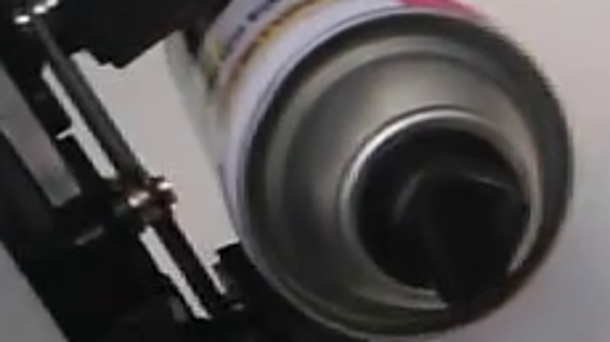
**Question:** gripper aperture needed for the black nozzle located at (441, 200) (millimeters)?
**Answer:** 28

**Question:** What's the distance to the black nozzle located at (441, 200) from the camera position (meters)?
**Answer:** 0.210

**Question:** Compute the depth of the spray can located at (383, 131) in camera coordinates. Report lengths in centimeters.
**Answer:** 22.0

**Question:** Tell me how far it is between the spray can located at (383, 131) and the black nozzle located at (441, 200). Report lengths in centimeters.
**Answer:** 1.8

